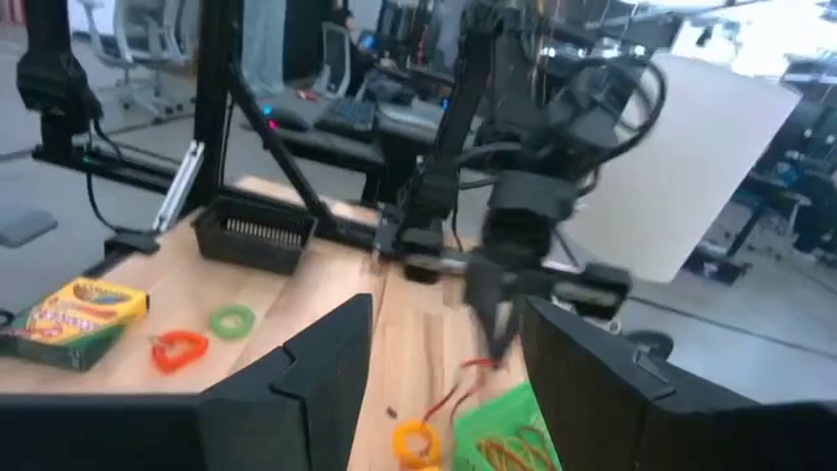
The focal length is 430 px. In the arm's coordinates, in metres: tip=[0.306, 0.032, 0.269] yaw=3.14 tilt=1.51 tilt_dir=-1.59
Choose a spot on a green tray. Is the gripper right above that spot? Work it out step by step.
Green tray: at (506, 412)
Spot straight below the gripper: below the picture
Offset right in the picture ≈ 0.161 m
Offset up in the picture ≈ 0.237 m
Picture right, in the arm's axes = (cos(yaw), sin(yaw)) = (cos(3.14), sin(3.14)) = (-1.000, 0.002)
Picture up, in the arm's axes = (-sin(yaw), cos(yaw)) = (-0.002, -1.000)
Move = offset right * picture right + offset up * picture up = 0.161 * (-1.000, 0.002) + 0.237 * (-0.002, -1.000) = (-0.161, -0.237) m
Target = tip + move = (0.306, 0.032) + (-0.161, -0.237) = (0.145, -0.205) m
Length of the move = sqrt((-0.161)^2 + (-0.237)^2) = 0.287 m
Lined up (within 0.02 m)? 0.287 >= 0.02, so no
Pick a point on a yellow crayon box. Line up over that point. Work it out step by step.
Yellow crayon box: at (68, 331)
Spot straight below the gripper: below the picture
Offset right in the picture ≈ -0.267 m
Offset up in the picture ≈ 0.224 m
Picture right, in the arm's axes = (cos(yaw), sin(yaw)) = (cos(3.14), sin(3.14)) = (-1.000, 0.002)
Picture up, in the arm's axes = (-sin(yaw), cos(yaw)) = (-0.002, -1.000)
Move = offset right * picture right + offset up * picture up = -0.267 * (-1.000, 0.002) + 0.224 * (-0.002, -1.000) = (0.267, -0.225) m
Target = tip + move = (0.306, 0.032) + (0.267, -0.225) = (0.573, -0.193) m
Length of the move = sqrt(0.267^2 + (-0.225)^2) = 0.349 m
Already lined up (within 0.02 m)? 0.349 >= 0.02, so no
